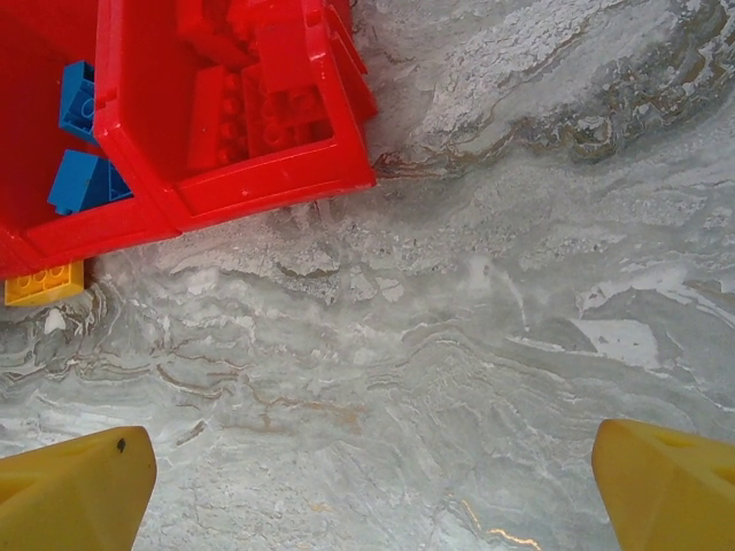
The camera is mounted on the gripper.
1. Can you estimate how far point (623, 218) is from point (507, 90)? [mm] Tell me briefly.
The distance separating point (507, 90) and point (623, 218) is roughly 90 millimetres.
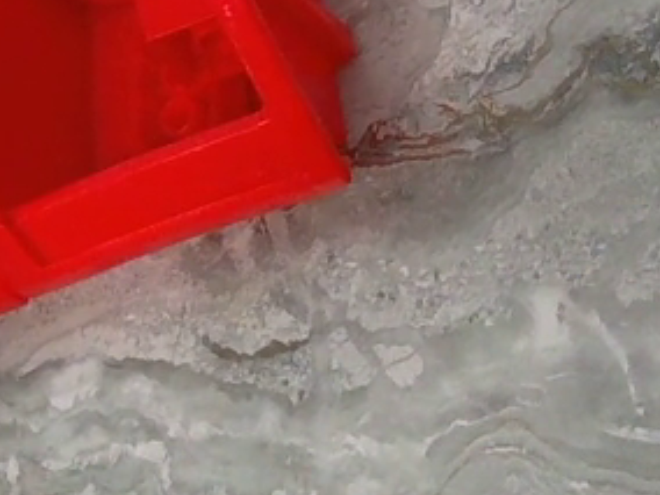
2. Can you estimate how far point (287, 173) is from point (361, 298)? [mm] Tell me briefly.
The distance separating point (361, 298) and point (287, 173) is roughly 47 millimetres.
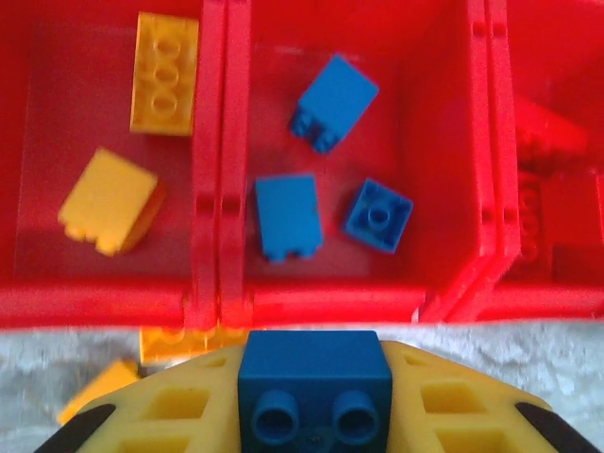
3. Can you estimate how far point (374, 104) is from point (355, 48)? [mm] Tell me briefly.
The distance separating point (355, 48) and point (374, 104) is roughly 36 millimetres.
